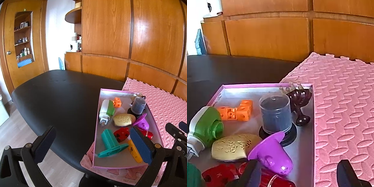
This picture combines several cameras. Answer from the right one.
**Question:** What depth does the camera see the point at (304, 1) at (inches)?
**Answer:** The point at (304, 1) sits about 20.0 inches away.

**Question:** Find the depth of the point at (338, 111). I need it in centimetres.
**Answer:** It's 31.9 centimetres away.

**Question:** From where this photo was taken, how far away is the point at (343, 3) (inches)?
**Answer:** That's 17.8 inches.

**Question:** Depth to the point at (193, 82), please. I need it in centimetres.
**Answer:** Maybe 57.4 centimetres.

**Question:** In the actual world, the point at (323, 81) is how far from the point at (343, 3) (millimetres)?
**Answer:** That's roughly 240 millimetres.

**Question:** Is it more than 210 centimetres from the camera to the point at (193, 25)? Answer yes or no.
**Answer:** no

